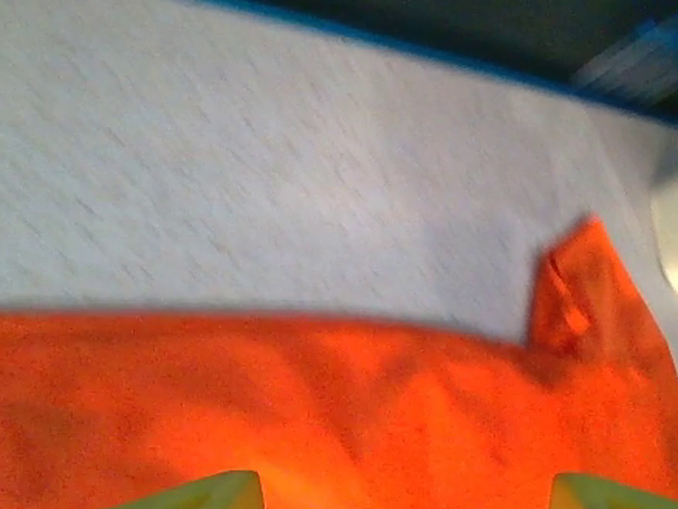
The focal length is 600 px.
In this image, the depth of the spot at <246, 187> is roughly 386 millimeters.
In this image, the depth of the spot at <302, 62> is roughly 438 millimeters.
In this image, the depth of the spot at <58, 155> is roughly 339 millimeters.
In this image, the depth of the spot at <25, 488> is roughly 281 millimeters.
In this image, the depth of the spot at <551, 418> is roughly 428 millimeters.
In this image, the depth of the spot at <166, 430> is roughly 315 millimeters.
